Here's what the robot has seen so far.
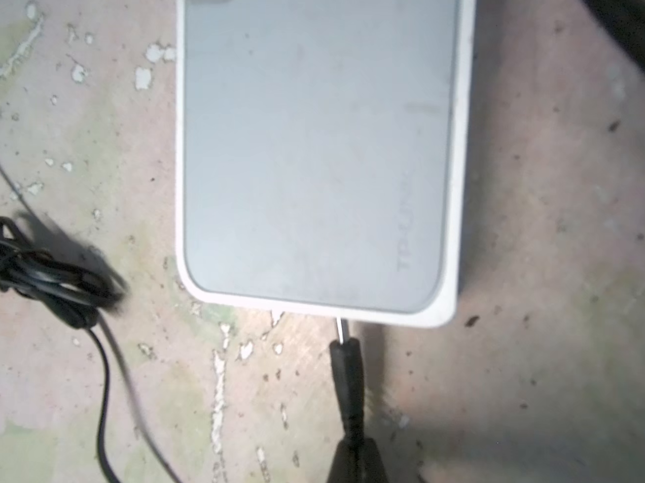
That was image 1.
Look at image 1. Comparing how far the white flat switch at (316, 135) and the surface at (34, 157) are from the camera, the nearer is the white flat switch at (316, 135).
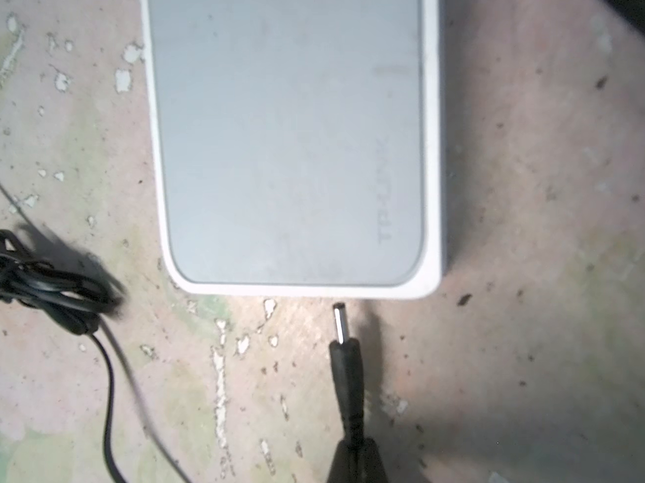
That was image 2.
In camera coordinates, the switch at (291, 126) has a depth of 76 mm.
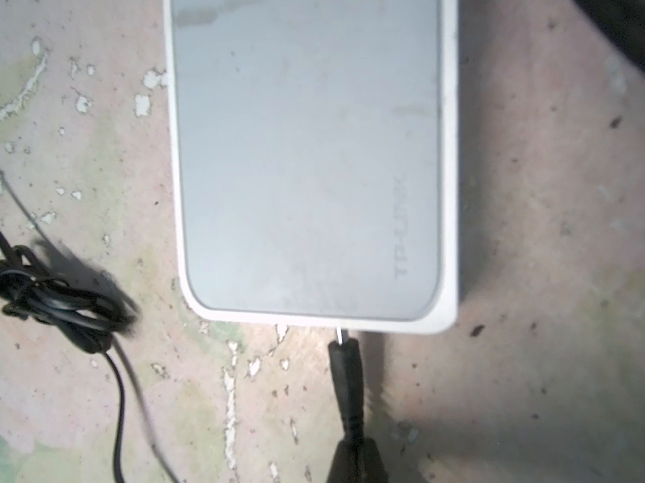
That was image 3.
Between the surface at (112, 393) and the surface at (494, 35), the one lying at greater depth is the surface at (112, 393).
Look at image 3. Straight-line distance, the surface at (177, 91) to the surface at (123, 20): 62 mm.
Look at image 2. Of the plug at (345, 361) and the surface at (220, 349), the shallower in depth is the plug at (345, 361).
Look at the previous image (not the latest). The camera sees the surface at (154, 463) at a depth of 128 mm.
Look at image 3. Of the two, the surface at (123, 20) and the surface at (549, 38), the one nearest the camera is the surface at (549, 38).
